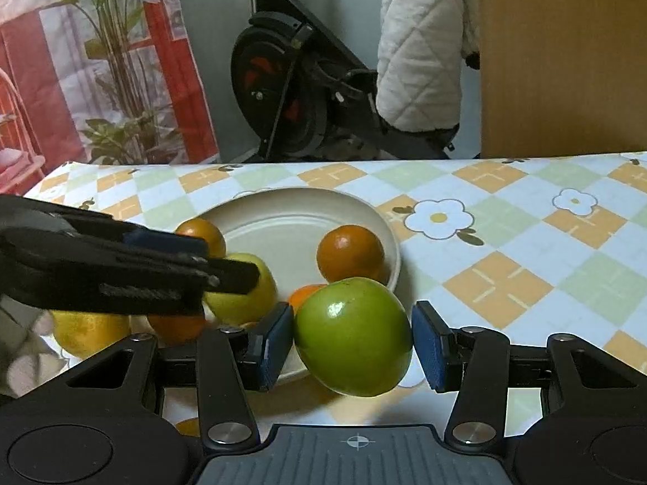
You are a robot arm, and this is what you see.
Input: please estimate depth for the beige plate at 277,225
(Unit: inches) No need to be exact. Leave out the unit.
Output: 14
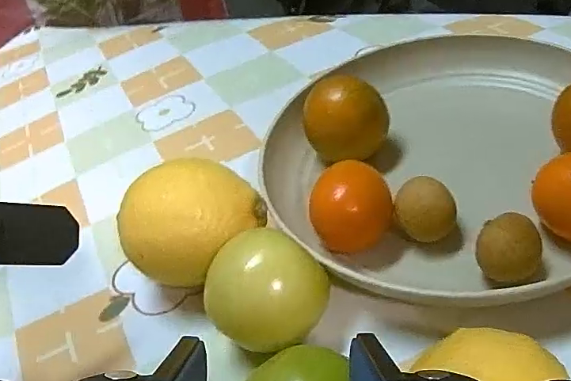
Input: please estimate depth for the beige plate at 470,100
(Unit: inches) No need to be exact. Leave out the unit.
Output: 12
